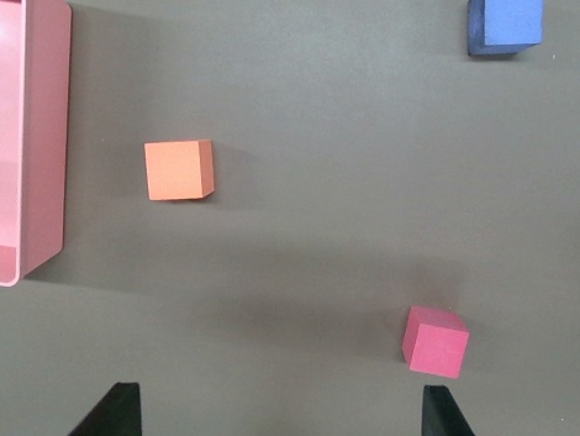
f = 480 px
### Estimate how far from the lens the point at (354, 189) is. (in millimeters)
~575 millimeters.

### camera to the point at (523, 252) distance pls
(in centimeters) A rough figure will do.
~58 centimeters.

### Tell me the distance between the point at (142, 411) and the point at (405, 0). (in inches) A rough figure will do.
~24 inches.

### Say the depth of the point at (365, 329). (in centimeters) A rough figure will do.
~61 centimeters.

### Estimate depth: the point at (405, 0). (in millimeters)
~531 millimeters.

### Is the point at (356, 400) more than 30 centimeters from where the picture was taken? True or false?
True.

